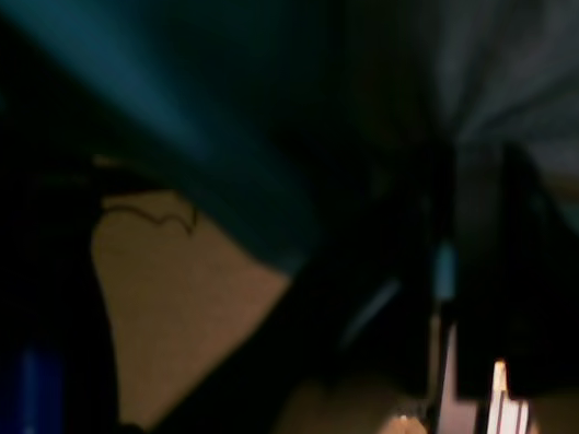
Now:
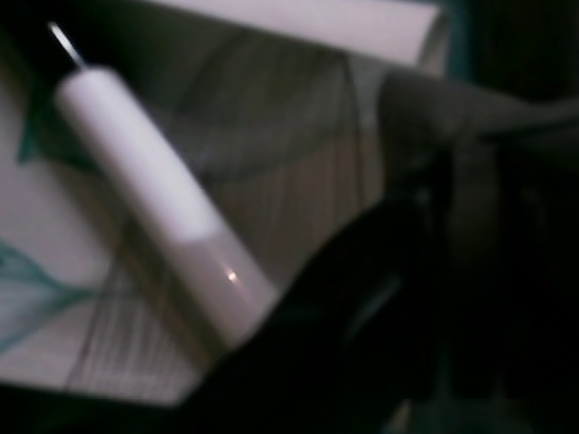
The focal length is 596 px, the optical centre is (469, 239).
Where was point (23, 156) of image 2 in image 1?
out of view
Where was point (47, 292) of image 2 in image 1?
out of view
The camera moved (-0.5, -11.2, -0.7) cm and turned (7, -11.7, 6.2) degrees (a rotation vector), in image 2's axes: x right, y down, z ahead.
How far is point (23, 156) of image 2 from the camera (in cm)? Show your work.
Same point in image 1: out of view, so can't triangulate
Depth by eye ≈ 16.2 cm
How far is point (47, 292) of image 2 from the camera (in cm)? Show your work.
Same point in image 1: out of view, so can't triangulate
Depth by eye ≈ 15.7 cm
